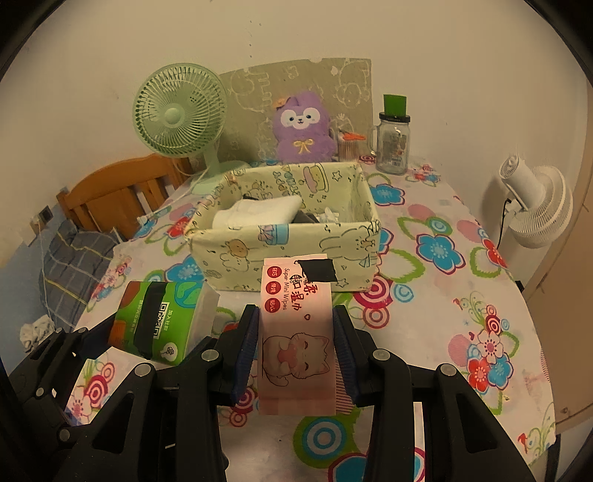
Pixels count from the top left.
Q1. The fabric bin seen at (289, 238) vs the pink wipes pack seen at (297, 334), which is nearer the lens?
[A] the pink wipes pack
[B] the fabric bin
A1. [A] the pink wipes pack

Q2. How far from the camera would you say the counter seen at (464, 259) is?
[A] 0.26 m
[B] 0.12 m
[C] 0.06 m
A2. [A] 0.26 m

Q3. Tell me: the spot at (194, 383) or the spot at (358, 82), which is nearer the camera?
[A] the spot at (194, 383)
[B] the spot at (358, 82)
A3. [A] the spot at (194, 383)

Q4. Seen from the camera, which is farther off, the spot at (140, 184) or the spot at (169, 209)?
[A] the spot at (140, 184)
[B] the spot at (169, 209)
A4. [A] the spot at (140, 184)

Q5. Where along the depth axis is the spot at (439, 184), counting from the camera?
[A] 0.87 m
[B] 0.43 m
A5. [B] 0.43 m

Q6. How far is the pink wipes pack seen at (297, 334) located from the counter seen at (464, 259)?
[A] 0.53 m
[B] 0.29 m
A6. [B] 0.29 m

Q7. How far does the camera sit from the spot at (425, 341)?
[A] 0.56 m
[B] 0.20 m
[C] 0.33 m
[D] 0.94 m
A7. [B] 0.20 m

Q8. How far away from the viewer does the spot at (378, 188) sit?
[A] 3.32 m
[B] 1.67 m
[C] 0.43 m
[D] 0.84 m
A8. [C] 0.43 m

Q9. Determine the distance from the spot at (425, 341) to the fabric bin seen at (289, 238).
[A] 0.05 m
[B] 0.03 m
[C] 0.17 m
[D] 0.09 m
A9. [C] 0.17 m

